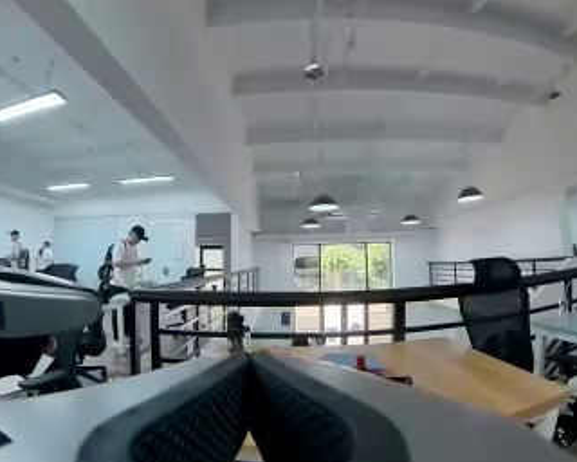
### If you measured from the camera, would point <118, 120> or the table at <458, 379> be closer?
That's the table at <458, 379>.

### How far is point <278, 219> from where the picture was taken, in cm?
Maybe 688.2 centimeters.

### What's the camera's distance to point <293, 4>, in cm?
It's roughly 227.2 centimeters from the lens.

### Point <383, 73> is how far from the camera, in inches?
146.9 inches from the camera.

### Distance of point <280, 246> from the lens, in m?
The depth is 6.806 meters.

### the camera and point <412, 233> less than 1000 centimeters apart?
Yes.

